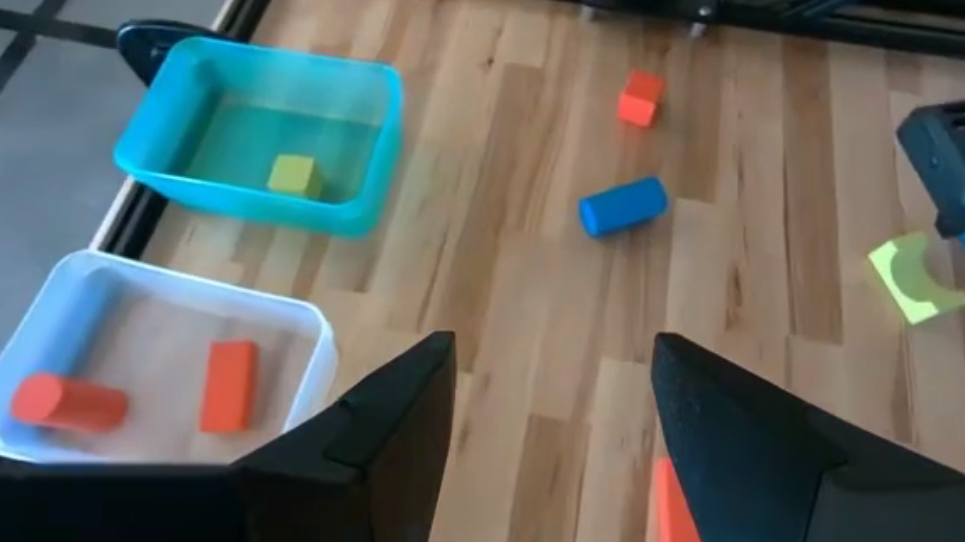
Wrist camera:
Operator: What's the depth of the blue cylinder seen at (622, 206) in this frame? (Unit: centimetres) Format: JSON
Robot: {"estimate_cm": 41.6}
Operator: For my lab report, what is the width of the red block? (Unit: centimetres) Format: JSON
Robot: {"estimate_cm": 3.1}
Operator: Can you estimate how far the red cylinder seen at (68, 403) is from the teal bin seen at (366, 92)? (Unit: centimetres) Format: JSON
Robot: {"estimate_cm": 29.3}
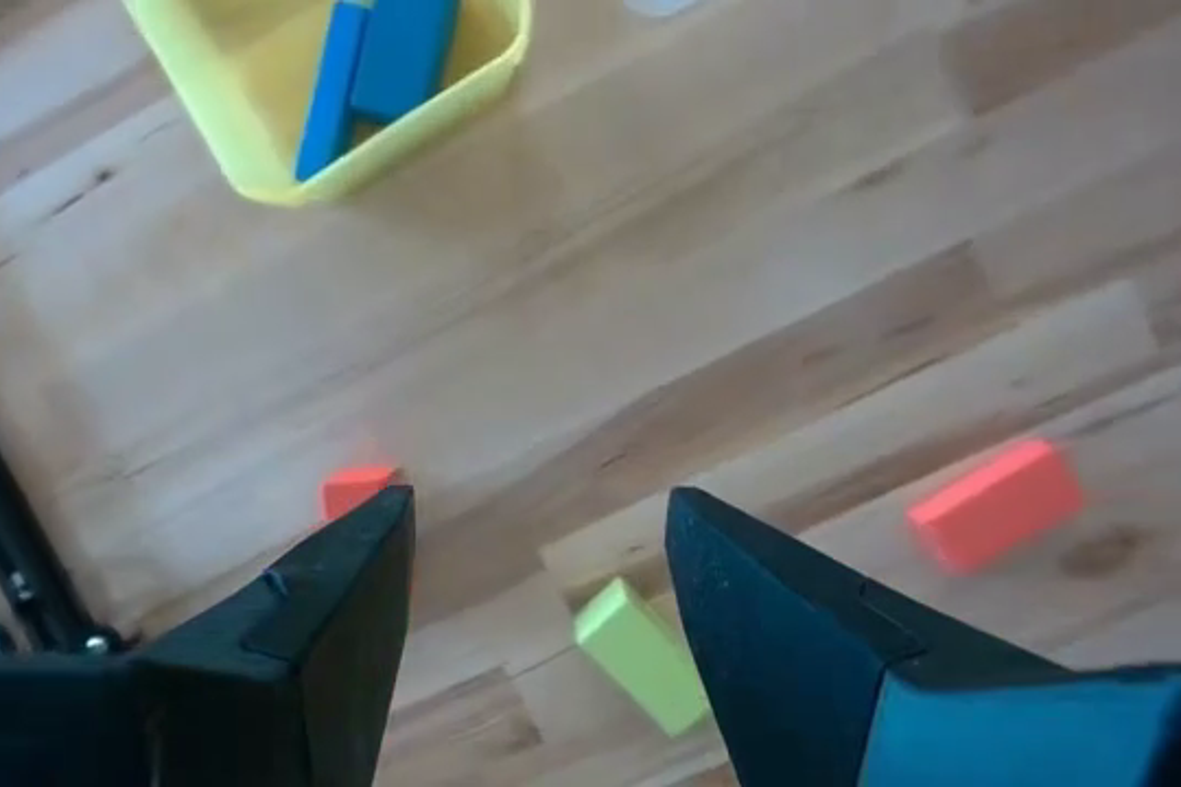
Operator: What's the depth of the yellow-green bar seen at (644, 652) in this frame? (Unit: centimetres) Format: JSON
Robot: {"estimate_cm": 31.3}
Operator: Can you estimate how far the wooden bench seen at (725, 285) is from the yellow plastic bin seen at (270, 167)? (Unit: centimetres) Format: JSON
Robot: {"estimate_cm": 21.1}
